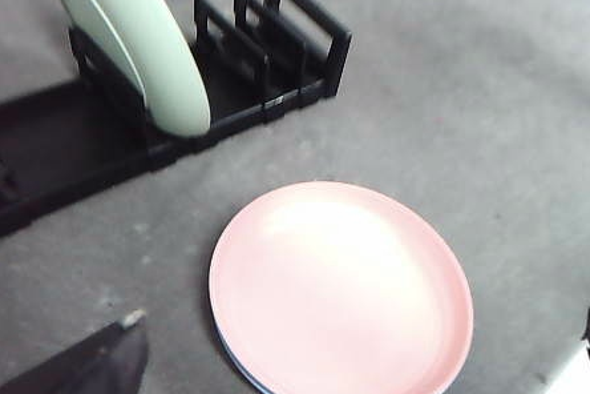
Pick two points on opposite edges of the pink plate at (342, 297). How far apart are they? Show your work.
Real span ~ 19.9 cm
Edges: (211, 303), (471, 303)
Span in the image = 471 - 211 = 260 px
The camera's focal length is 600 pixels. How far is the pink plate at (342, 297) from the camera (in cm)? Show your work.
Distance from the camera = focal length * real span / span in the image = 600 * 19.9 / 260 = 45.9 cm
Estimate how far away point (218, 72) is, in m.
0.608
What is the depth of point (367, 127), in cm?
62.3
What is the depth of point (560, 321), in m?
0.519
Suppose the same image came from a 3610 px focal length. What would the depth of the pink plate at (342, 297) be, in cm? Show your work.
Distance from the camera = focal length * real span / span in the image = 3610 * 19.9 / 260 = 276.3 cm
